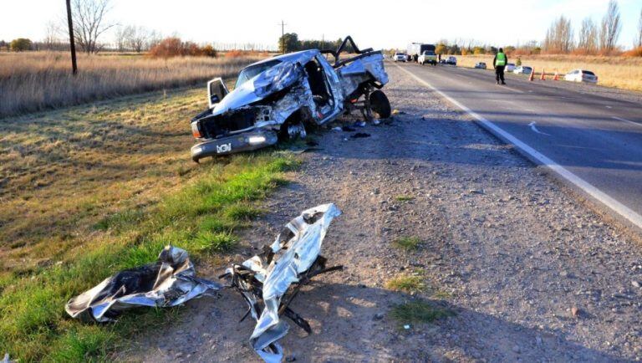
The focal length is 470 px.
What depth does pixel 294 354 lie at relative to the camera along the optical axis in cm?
283

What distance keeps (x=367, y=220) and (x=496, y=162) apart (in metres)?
3.26

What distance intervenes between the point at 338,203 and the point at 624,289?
2.87 metres

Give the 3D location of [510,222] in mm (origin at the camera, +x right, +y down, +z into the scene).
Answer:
(1909, 409, 4738)

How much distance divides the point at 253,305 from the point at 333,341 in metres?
0.64

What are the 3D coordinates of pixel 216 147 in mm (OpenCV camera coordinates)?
(-1917, -619, 8586)

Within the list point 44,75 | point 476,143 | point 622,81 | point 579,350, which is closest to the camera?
point 579,350

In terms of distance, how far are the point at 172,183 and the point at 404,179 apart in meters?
4.75

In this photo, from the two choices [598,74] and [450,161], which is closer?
[450,161]

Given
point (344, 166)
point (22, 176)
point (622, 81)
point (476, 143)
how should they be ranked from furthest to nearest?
point (622, 81) > point (22, 176) > point (476, 143) > point (344, 166)

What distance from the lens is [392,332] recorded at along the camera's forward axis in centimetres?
296

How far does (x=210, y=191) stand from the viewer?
652 cm

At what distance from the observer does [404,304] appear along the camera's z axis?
325 centimetres

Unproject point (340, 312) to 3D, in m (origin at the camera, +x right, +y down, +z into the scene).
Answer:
(0.14, 0.90, 3.24)

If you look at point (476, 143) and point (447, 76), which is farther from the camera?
point (447, 76)

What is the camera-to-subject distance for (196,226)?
5.04m

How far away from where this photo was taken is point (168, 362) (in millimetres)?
2834

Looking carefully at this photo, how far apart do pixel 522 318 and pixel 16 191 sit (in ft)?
34.8

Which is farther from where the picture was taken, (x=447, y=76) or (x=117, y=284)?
(x=447, y=76)

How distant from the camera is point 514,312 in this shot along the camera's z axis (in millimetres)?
3145

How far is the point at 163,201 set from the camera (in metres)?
7.09

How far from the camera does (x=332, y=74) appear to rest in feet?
32.9

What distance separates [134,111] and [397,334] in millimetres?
18525
